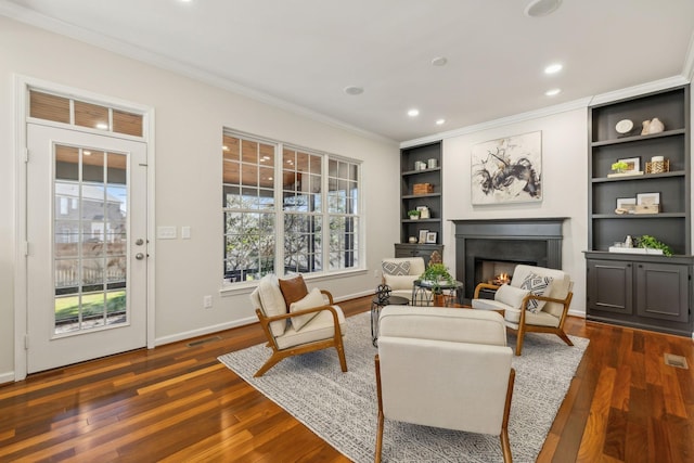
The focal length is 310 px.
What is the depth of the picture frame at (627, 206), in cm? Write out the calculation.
Opposite edges: (615, 205), (636, 205)
Real size ≈ 26.9 cm
Apparent size = 636 - 615 = 21 px
Depth = focal length × real size / apparent size = 310 × 26.9 / 21 = 397.1 cm
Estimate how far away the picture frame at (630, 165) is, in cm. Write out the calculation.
Opposite edges: (617, 161), (640, 161)
Real size ≈ 30.6 cm
Apparent size = 640 - 617 = 23 px
Depth = focal length × real size / apparent size = 310 × 30.6 / 23 = 412.4 cm
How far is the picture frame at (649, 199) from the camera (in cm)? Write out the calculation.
Opposite edges: (636, 199), (660, 198)
Real size ≈ 30.7 cm
Apparent size = √((660 - 636)² + (199 - 198)²) = 24 px
Depth = focal length × real size / apparent size = 310 × 30.7 / 24 = 396.5 cm
